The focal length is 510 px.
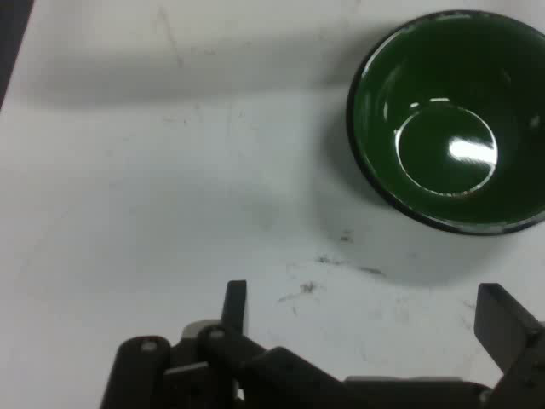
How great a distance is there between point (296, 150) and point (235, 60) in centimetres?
9.2

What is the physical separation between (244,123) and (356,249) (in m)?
0.13

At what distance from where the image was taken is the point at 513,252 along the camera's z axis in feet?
1.19

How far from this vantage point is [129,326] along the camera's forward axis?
1.201ft

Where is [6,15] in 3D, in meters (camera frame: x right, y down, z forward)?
(-0.225, -0.159, 0.438)

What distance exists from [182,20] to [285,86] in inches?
4.12

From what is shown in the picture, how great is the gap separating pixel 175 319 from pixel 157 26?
0.24m

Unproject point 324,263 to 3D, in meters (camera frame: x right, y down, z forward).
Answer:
(0.036, 0.043, 0.368)

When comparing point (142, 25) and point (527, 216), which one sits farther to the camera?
point (142, 25)

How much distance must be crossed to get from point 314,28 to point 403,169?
13.8 cm

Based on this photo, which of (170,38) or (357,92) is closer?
(357,92)

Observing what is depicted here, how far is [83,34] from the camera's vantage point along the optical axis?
0.43 m

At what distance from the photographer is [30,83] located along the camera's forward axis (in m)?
0.42

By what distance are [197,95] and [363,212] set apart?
16.0 centimetres

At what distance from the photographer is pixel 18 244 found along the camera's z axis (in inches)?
15.24

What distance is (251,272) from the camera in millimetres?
370

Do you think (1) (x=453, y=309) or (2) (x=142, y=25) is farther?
(2) (x=142, y=25)

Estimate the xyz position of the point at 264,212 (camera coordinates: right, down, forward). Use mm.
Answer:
(-6, 6, 380)

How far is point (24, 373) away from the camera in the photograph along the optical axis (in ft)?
1.19

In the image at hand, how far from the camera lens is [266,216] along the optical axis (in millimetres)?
380

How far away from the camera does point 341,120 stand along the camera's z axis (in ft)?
1.30
